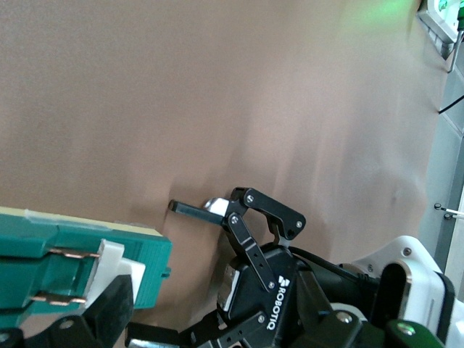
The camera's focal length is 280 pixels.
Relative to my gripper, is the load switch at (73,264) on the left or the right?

From what I can see, left.

